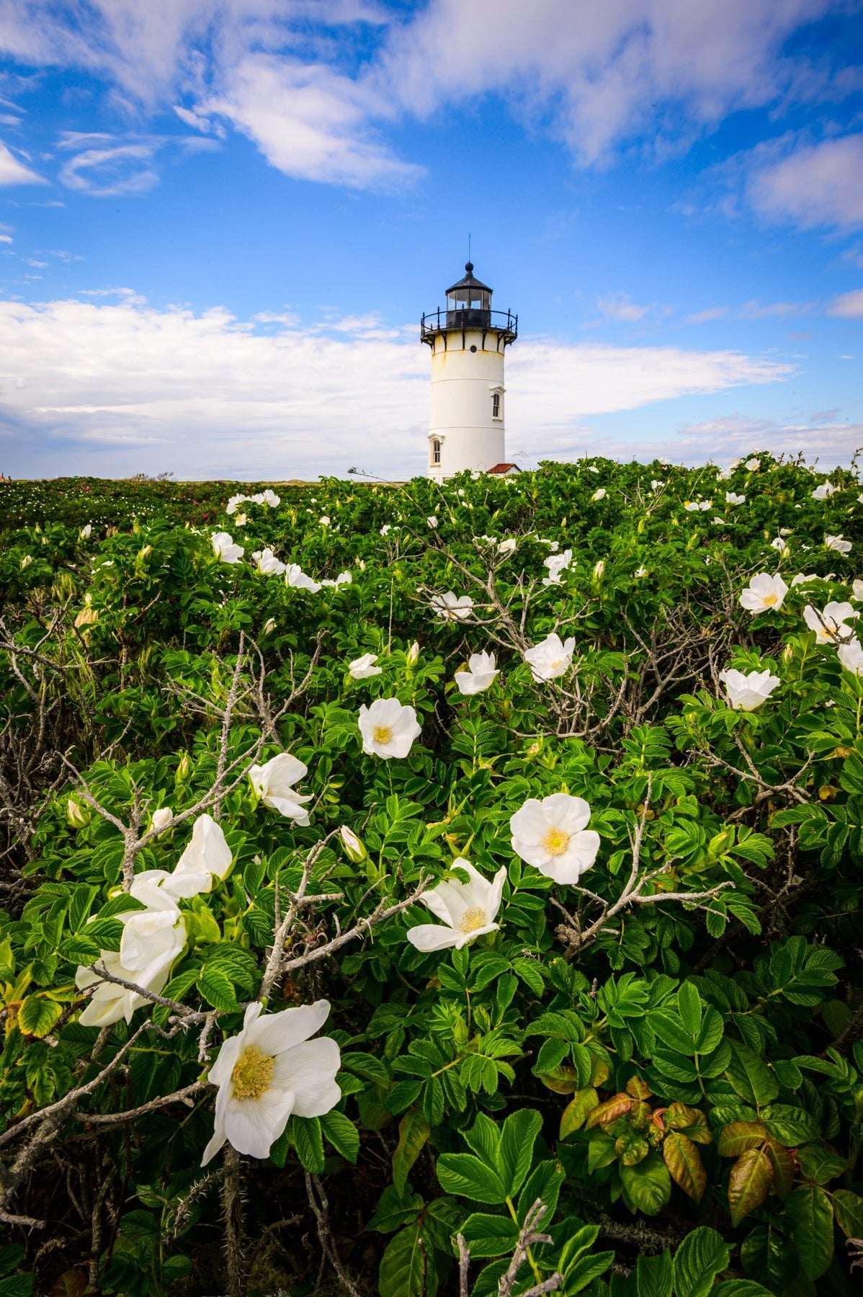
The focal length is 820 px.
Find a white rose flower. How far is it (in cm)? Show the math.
Position in the image: (272, 1078)
Edge pixels: (205, 1165), (325, 1000)
Apparent size = √((325 - 205)² + (1165 - 1000)²) = 204 px
Actual size ≈ 8.2 cm
Depth = focal length · actual size / apparent size = 820 · 8.2 / 204 = 33.0 cm
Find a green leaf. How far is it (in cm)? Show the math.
Position in the image: (811, 1228)
Edge pixels: (806, 1184), (817, 1277)
Apparent size = √((817 - 806)² + (1277 - 1184)²) = 94 px
Actual size ≈ 3.9 cm
Depth = focal length · actual size / apparent size = 820 · 3.9 / 94 = 34.0 cm
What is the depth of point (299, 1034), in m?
0.332
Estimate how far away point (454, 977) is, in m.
0.413
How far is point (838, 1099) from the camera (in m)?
0.403
